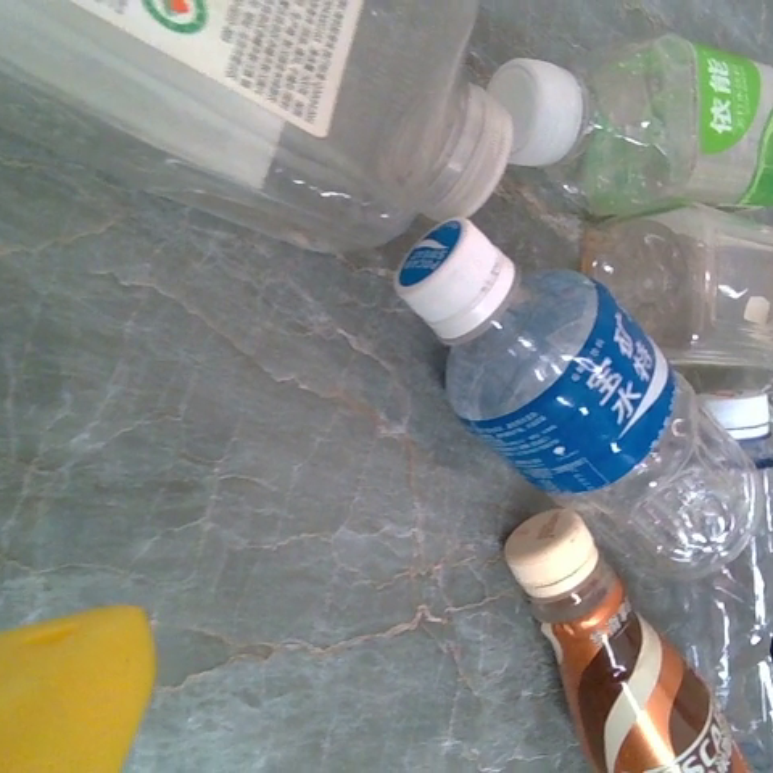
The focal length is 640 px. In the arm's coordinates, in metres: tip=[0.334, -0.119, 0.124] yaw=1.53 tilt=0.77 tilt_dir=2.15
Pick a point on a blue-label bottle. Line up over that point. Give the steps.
Blue-label bottle: at (566, 403)
Where the gripper would land: (223, 500)
Gap right in the image ≈ 0.078 m
Gap up in the image ≈ 0.026 m
Image right, in the arm's axes = (cos(yaw), sin(yaw)) = (cos(1.53), sin(1.53)) = (0.041, 0.999)
Image up, in the arm's axes = (-sin(yaw), cos(yaw)) = (-0.999, 0.041)
Move = gap right × image right + gap up × image up = 0.078 × (0.041, 0.999) + 0.026 × (-0.999, 0.041) = (-0.023, 0.079) m
Target = tip + move = (0.334, -0.119) + (-0.023, 0.079) = (0.311, -0.040) m
Length of the move = √((-0.023)² + 0.079²) = 0.082 m
Already lined up (within 0.02 m)? 0.082 ≥ 0.02, so no
